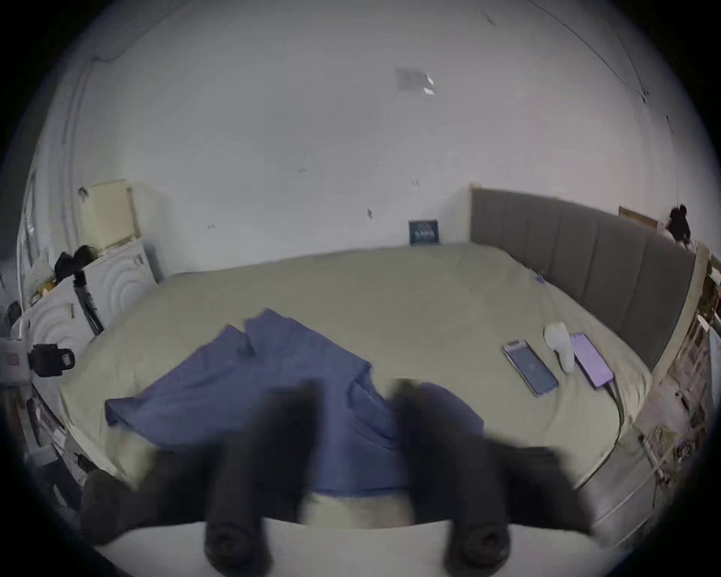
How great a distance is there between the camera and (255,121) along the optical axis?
0.838 metres

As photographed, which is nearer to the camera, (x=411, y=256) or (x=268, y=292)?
(x=268, y=292)

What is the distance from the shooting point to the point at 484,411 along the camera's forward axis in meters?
0.275

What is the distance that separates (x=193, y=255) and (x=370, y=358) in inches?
55.07

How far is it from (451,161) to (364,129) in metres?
0.513

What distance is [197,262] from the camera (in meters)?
1.158

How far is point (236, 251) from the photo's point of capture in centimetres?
115.2

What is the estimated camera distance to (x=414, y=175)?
1043mm

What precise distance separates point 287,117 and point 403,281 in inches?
41.30

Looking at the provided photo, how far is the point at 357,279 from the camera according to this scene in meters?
0.766

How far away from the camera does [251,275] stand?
0.947 meters

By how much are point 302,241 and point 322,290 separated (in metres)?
0.566

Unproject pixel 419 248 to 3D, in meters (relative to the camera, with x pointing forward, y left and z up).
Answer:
(1.054, -0.300, 0.206)

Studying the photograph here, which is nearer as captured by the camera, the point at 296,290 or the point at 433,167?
the point at 296,290

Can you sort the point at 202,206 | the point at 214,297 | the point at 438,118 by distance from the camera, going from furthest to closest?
the point at 202,206
the point at 438,118
the point at 214,297

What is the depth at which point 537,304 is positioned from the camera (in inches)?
18.19

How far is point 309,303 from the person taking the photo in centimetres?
63.0

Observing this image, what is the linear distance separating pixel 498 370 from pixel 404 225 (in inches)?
38.33

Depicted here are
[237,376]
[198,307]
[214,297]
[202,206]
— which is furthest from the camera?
[202,206]

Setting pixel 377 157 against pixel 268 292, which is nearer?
pixel 268 292

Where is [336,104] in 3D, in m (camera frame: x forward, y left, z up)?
(0.846, 0.126, 0.966)

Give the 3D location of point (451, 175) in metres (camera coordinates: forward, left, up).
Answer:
(1.044, -0.522, 0.652)

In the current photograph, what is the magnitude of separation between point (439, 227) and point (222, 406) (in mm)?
1272
